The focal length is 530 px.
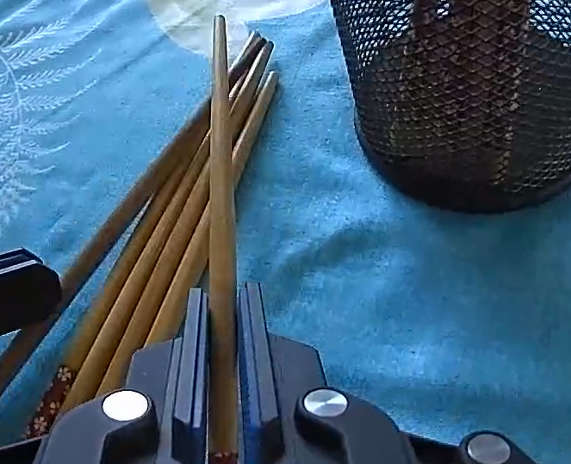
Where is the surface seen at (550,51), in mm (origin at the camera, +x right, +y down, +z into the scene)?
(57, -36, 96)

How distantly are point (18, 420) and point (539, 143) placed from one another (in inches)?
6.50

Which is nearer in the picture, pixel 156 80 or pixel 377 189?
pixel 377 189

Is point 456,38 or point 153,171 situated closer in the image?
point 456,38

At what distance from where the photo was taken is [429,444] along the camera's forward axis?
0.080 m

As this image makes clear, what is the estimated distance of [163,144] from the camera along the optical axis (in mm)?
186

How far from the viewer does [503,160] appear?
0.125 metres

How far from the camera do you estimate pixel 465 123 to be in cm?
11.9

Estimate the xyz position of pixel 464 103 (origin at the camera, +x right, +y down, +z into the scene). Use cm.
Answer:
(4.1, -2.8, 11.3)

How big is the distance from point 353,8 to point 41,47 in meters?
0.207

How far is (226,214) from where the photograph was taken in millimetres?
138

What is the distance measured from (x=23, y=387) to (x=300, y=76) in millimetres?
143

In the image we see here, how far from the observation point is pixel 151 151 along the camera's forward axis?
0.186m

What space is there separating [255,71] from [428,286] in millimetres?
99

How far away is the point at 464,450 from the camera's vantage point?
73mm

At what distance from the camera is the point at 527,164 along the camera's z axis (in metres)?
0.126

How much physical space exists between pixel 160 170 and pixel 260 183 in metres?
0.033

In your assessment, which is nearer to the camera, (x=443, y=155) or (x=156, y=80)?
(x=443, y=155)

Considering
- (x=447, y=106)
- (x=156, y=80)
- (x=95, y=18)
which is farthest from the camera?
(x=95, y=18)

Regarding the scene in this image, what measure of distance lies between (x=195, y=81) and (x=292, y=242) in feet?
0.288

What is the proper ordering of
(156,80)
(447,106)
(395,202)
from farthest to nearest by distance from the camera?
(156,80) → (395,202) → (447,106)

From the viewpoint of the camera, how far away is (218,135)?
6.07 inches

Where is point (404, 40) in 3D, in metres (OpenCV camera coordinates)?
(0.026, -0.040, 0.106)
